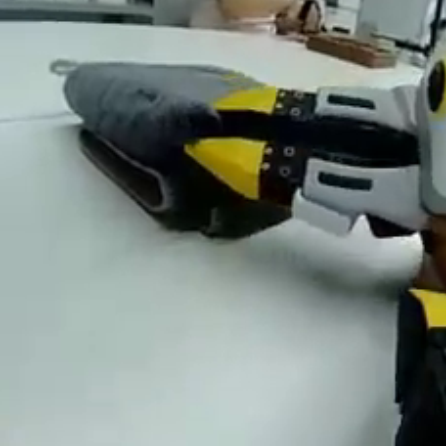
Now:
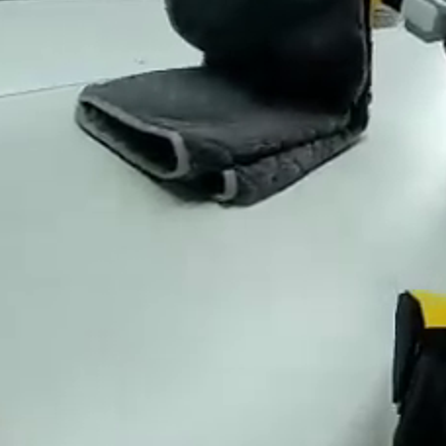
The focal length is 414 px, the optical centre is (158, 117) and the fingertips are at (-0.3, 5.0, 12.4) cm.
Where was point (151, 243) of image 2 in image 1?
[141, 270]
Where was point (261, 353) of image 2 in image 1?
[244, 379]
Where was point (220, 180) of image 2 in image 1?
[206, 215]
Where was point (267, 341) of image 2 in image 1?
[249, 368]
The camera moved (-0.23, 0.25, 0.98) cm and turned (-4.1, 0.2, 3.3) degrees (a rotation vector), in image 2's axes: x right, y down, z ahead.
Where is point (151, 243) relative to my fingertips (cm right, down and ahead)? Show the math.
In image 1: (141, 270)
Lens distortion: small
Without the rotation = (141, 270) rotated by (4.1, -0.2, -3.3) degrees = (148, 238)
Disparity in y = 238 - 243 = -5 px, too small to triangulate
Depth by eye ~ 19.1 cm
Right of the camera ~ -0.3 cm
Down from the camera ~ 6.0 cm
From the fingertips = (right, down, depth) - fingertips = (-0.3, 6.0, 19.1) - (-0.3, 5.0, 12.4) = (0.0, 1.0, 6.7) cm
Between the fingers? no
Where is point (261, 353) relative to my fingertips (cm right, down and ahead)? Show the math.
In image 1: (244, 379)
Lens distortion: too large to triangulate
Depth by eye ~ 13.3 cm
Right of the camera ~ 3.8 cm
Down from the camera ~ 8.8 cm
From the fingertips = (right, down, depth) - fingertips = (3.8, 8.8, 13.3) - (-0.3, 5.0, 12.4) = (4.1, 3.8, 0.9) cm
Between the fingers? no
